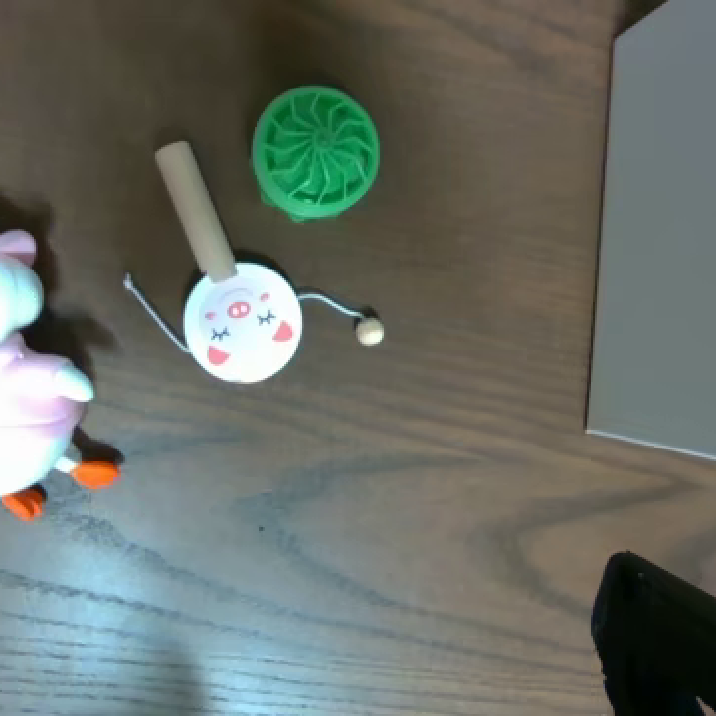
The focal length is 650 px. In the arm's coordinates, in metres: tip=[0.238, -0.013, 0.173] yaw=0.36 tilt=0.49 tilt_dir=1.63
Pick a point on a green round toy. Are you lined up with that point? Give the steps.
Green round toy: at (315, 148)
Where the gripper would land: (206, 439)
Offset right in the image ≈ 0.039 m
Offset up in the image ≈ 0.117 m
Image right, in the arm's axes = (cos(yaw), sin(yaw)) = (cos(0.36), sin(0.36)) = (0.936, 0.352)
Image up, in the arm's axes = (-sin(yaw), cos(yaw)) = (-0.352, 0.936)
Move = offset right × image right + offset up × image up = 0.039 × (0.936, 0.352) + 0.117 × (-0.352, 0.936) = (-0.005, 0.123) m
Goal = tip + move = (0.238, -0.013) + (-0.005, 0.123) = (0.233, 0.110) m
Distance to move = √((-0.005)² + 0.123²) = 0.123 m
Lined up (within 0.02 m)? 0.123 ≥ 0.02, so no
